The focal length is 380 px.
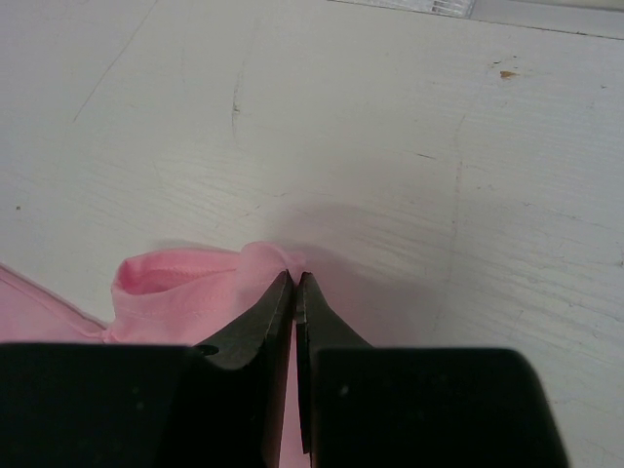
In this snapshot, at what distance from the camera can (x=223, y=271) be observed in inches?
7.55

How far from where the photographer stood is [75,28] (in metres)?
0.248

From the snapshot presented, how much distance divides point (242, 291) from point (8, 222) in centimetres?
19.1

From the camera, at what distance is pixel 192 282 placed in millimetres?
194

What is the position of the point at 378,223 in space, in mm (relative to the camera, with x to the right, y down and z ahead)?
(31, -7, 177)

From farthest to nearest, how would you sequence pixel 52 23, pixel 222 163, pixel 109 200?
pixel 52 23 > pixel 109 200 > pixel 222 163

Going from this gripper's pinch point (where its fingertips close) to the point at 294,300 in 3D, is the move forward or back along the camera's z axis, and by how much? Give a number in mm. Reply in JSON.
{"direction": "back", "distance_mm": 20}

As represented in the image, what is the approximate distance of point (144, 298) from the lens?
198 mm

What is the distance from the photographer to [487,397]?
32 mm

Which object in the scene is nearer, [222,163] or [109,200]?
[222,163]

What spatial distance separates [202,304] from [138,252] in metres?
0.059

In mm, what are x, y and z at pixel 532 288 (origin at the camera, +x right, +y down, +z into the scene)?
(90, 20, 155)

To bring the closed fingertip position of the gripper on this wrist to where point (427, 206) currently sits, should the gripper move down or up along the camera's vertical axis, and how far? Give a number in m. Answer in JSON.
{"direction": "up", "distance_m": 0.032}

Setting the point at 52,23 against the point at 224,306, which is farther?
the point at 52,23

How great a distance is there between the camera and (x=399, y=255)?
0.566ft

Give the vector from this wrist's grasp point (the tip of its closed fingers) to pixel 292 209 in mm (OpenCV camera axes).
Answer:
(-4, -32, 41)

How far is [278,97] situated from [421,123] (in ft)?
0.244

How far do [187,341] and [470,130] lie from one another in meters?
0.168

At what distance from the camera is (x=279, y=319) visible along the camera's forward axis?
0.324 feet

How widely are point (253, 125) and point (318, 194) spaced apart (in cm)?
5.3

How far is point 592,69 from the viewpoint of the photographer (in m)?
0.152

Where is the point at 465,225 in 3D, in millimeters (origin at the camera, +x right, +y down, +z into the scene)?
(66, -6, 164)

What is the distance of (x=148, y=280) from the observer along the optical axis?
0.665ft

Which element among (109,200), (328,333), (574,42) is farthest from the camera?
(109,200)

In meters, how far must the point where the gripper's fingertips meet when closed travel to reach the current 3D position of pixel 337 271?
0.037

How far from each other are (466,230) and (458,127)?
46 millimetres

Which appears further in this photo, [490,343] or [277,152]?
[277,152]
